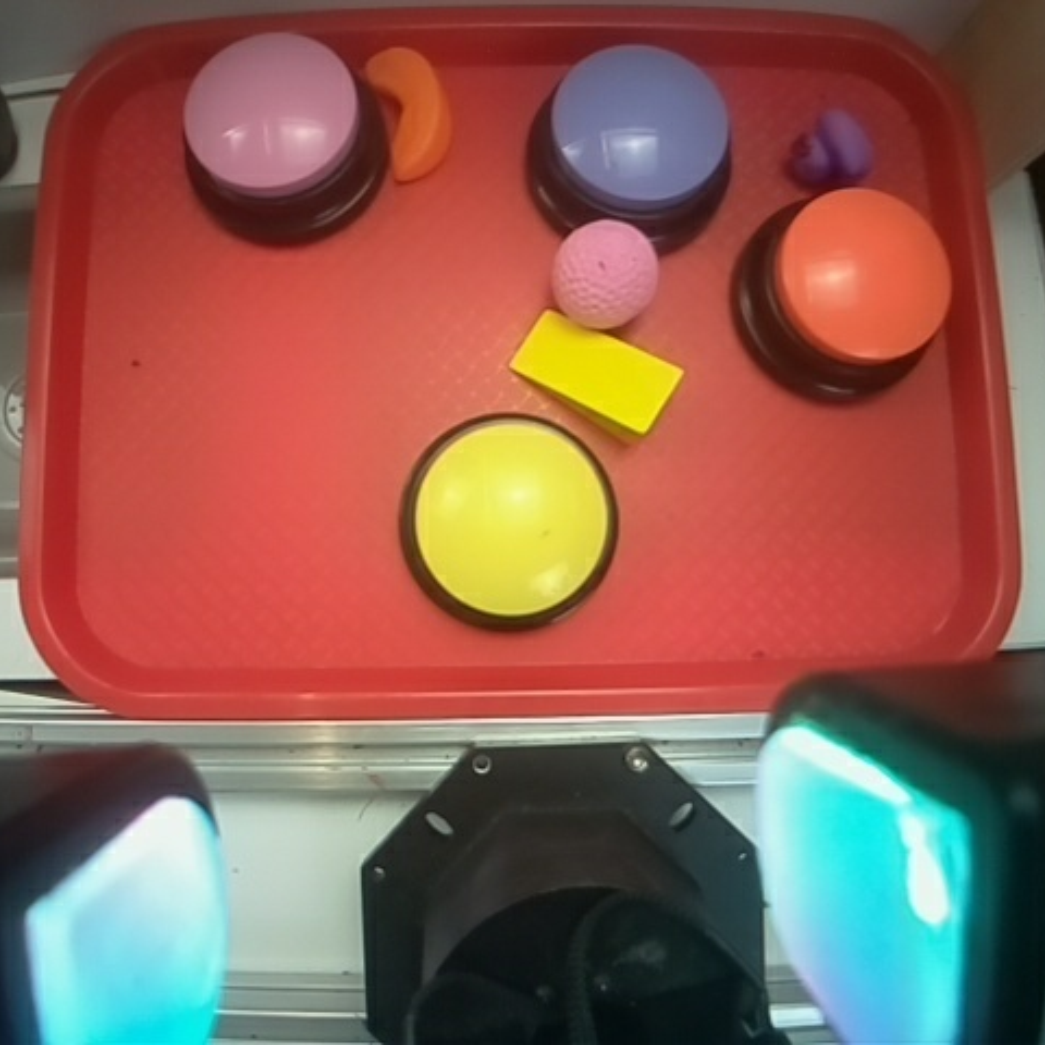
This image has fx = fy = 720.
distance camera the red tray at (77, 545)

0.293 m

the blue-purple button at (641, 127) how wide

0.081 m

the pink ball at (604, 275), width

0.041 m

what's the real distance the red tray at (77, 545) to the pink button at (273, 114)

0.193 m

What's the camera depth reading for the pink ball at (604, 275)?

0.268 m

